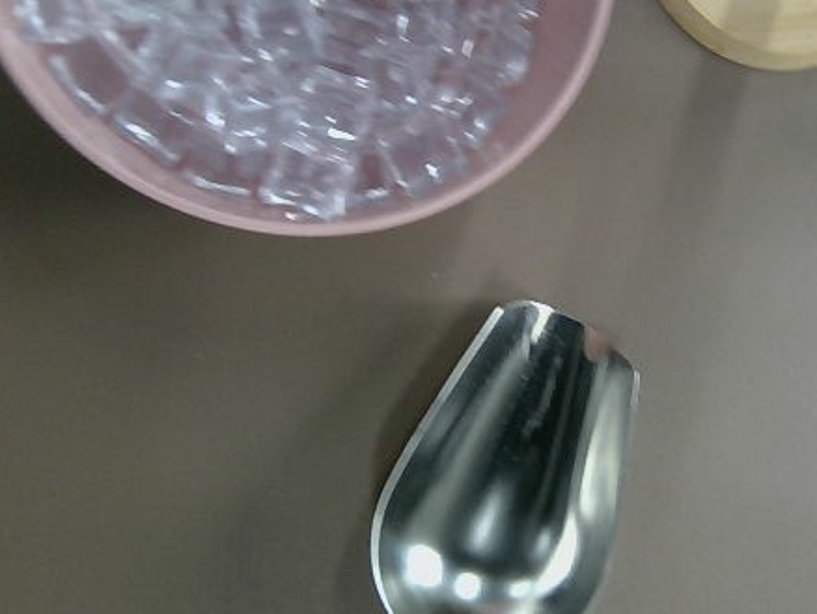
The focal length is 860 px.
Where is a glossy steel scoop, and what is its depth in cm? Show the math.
Pixel: (510, 504)
Edge pixels: (392, 472), (605, 574)
Size in pixels = √((605 - 392)² + (574 - 472)²) = 236 px
Real size ≈ 10.2 cm
Distance from the camera = focal length · real size / size in pixels = 860 · 10.2 / 236 = 37.2 cm
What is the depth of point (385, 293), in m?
0.38
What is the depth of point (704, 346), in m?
0.43
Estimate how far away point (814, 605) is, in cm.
44.1
